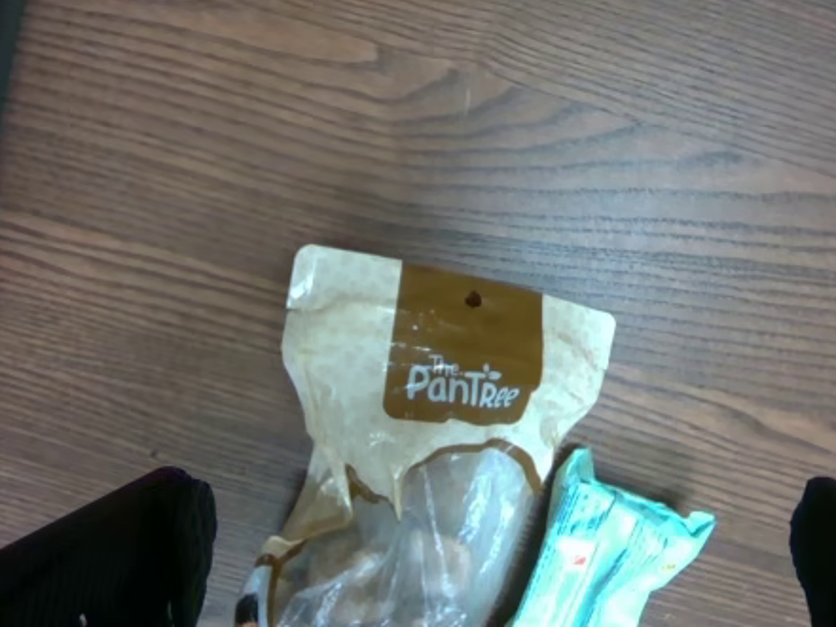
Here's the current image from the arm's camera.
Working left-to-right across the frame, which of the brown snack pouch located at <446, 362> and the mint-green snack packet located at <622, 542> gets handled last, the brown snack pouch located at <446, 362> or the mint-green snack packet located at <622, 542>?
the mint-green snack packet
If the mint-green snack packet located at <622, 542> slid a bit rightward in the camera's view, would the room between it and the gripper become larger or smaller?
larger
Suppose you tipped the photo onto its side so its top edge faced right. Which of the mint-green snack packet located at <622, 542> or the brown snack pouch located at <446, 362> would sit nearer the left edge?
the mint-green snack packet
